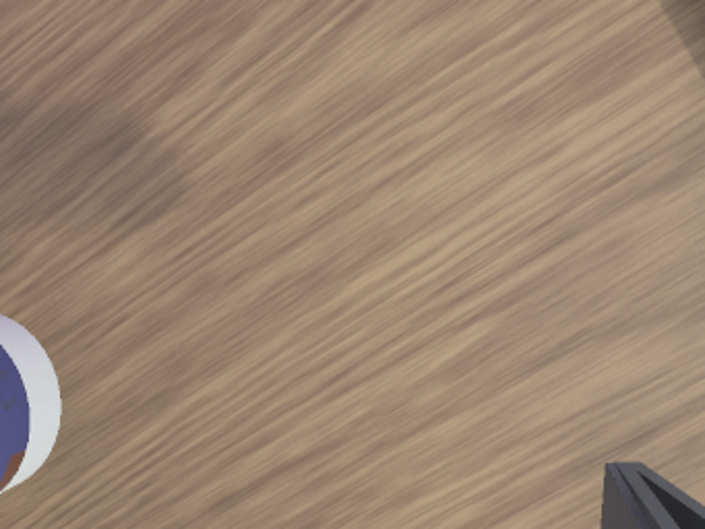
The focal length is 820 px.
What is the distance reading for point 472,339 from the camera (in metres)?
0.22

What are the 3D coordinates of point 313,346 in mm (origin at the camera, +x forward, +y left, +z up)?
(236, 11, -23)

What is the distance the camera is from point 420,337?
8.96 inches

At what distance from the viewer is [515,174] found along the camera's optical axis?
216 mm

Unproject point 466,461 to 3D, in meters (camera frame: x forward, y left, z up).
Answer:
(0.228, -0.031, -0.053)

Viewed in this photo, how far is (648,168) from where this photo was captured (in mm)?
207

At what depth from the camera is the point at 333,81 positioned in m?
0.23

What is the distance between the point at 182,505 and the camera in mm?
252

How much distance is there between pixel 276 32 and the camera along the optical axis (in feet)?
0.75

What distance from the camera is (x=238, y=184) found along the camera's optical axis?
9.34 inches

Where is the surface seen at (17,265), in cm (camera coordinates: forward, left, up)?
(26.0, 10.6, 0.0)

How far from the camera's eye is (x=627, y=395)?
21.5 cm
